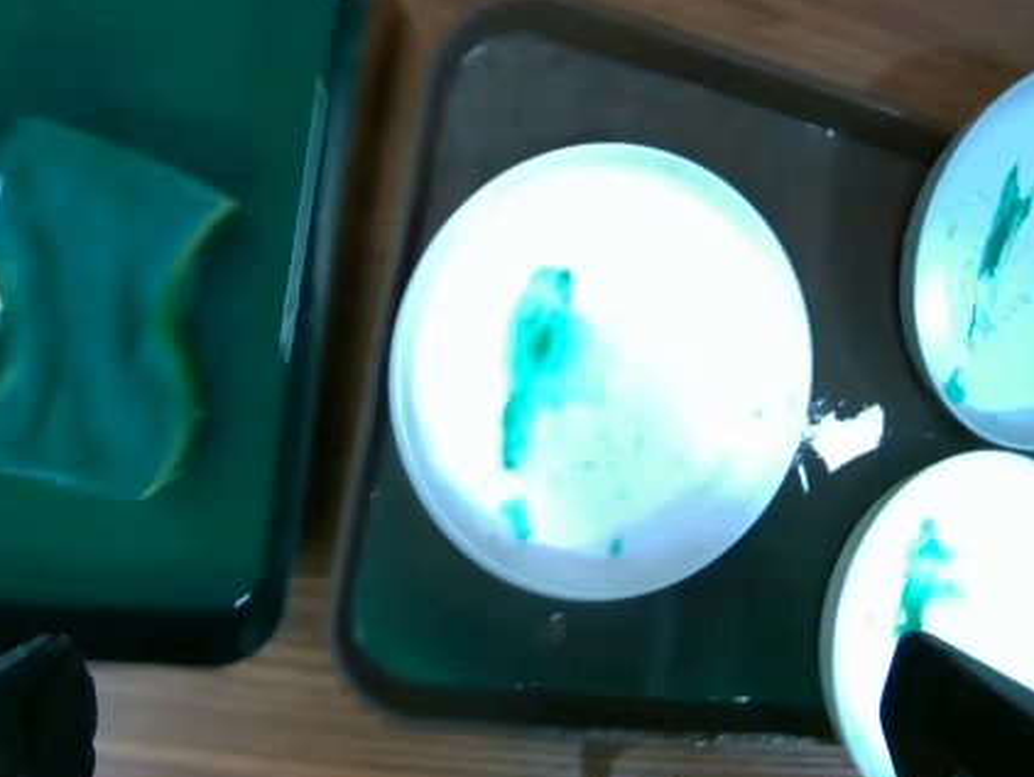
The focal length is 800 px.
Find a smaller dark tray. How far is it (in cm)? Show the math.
Position in the image: (687, 660)
Edge pixels: (611, 725), (746, 58)
Size in the image = sqrt((746 - 611)**2 + (725 - 58)**2) = 681 px
Physical size ~ 30.0 cm
Distance = focal length * physical size / size in the image = 800 * 30.0 / 681 = 35.2 cm
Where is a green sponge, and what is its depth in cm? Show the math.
Position in the image: (86, 415)
Edge pixels: (62, 484), (117, 147)
Size in the image = sqrt((117 - 62)**2 + (484 - 147)**2) = 341 px
Physical size ~ 12.2 cm
Distance = focal length * physical size / size in the image = 800 * 12.2 / 341 = 28.6 cm
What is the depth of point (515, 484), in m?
0.334
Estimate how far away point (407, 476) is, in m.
0.303
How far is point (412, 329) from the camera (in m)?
0.298
